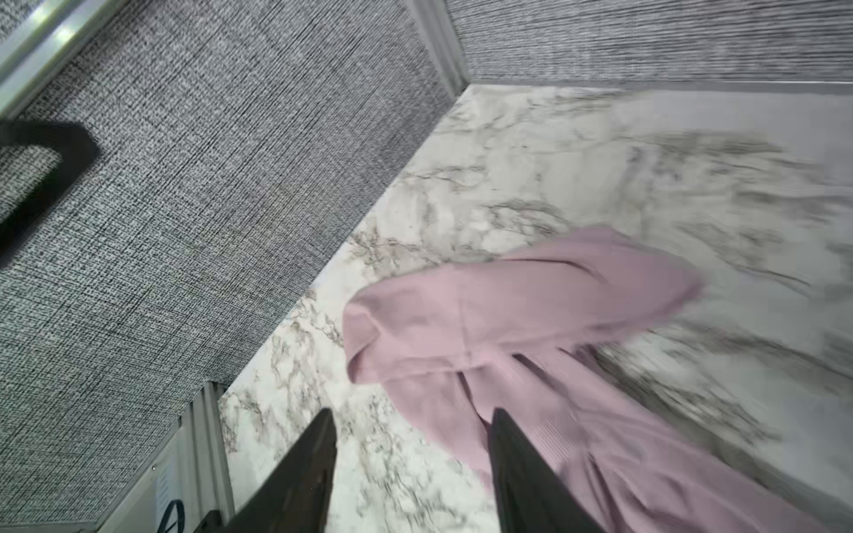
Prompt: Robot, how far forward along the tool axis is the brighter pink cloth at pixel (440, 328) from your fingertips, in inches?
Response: Ignoring sideways offset, the brighter pink cloth at pixel (440, 328) is ahead of the fingertips along the gripper's axis by 7.7 inches.

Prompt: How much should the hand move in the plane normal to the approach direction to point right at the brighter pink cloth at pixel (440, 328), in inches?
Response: The sideways and vertical offset from the gripper's axis to the brighter pink cloth at pixel (440, 328) is 1.2 inches to the right and 4.9 inches down.

